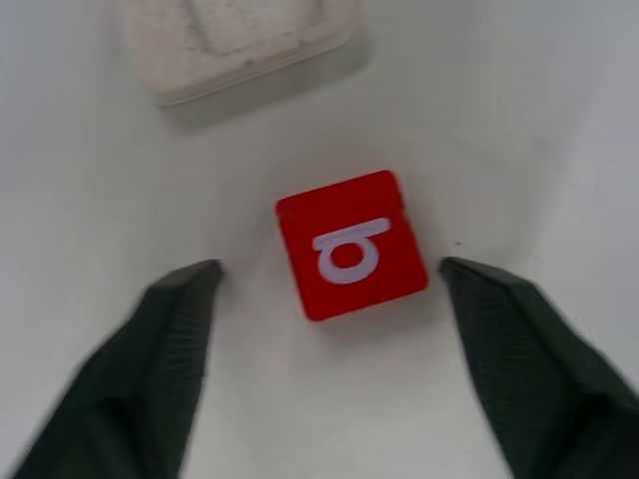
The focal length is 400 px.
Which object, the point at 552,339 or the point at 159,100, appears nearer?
the point at 552,339

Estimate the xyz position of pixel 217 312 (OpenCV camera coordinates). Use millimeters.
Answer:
(-27, 21, 113)

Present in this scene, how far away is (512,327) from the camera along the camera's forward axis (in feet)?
0.23

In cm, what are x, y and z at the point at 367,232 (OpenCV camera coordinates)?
(1.4, -0.1, 10.6)

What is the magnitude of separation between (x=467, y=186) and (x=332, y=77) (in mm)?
53

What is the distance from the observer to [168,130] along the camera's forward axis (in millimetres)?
120

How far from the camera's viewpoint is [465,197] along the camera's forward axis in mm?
121

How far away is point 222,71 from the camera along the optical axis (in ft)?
0.37

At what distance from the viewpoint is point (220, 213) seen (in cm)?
12.0

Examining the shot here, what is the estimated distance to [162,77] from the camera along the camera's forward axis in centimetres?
11.1

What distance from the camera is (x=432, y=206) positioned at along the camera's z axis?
120 mm

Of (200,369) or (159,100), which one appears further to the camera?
(159,100)

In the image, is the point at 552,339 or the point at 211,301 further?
the point at 211,301

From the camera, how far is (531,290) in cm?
7.4

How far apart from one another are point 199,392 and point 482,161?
102mm

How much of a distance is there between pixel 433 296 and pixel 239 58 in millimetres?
88

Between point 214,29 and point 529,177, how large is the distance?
103 mm

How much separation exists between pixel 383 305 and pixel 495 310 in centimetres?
4.2

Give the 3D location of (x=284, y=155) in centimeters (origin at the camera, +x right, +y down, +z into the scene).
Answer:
(-0.9, -2.5, 12.1)

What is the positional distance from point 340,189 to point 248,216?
0.100ft

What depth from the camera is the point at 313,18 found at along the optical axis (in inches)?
4.46
